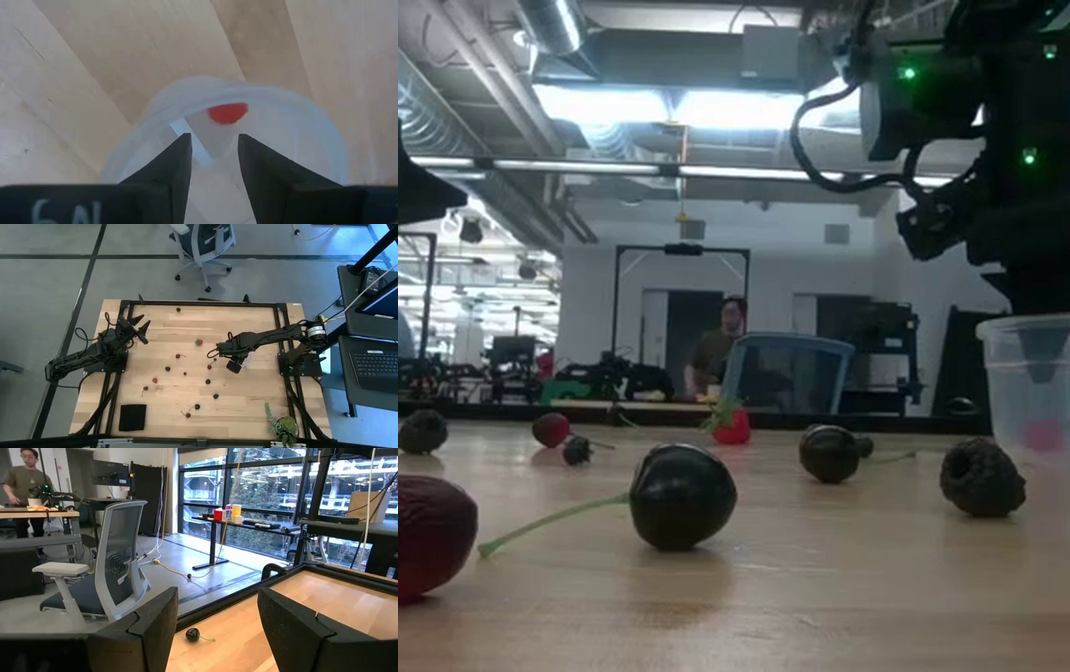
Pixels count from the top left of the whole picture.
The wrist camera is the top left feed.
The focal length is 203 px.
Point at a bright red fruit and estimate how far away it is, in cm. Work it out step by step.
Location: (227, 113)
Endpoints: (210, 117), (247, 110)
Size in the image = √((247 - 210)² + (117 - 110)²) = 38 px
True size ≈ 3.1 cm
Distance = focal length · true size / size in the image = 203 · 3.1 / 38 = 16.6 cm
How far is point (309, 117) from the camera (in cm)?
17.9
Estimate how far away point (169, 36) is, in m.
0.14
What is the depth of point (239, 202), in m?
0.20
